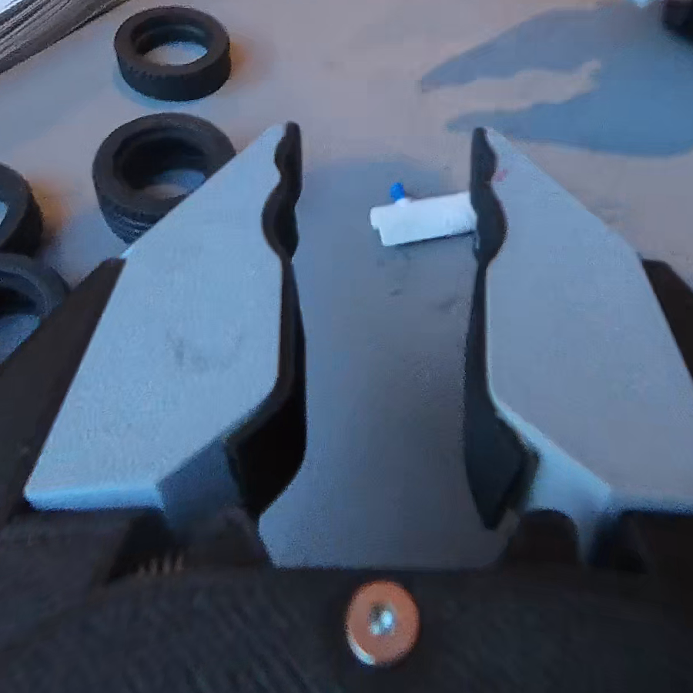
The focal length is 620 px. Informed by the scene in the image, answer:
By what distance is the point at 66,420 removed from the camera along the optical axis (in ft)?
0.251

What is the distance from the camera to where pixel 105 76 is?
227mm

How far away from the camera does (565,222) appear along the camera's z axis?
0.315 feet

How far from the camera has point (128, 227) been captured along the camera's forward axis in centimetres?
18.7

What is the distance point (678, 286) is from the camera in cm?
8.6

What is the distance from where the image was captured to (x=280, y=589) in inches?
2.34

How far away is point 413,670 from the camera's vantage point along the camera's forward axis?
0.055m

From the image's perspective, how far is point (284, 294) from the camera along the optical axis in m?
0.091
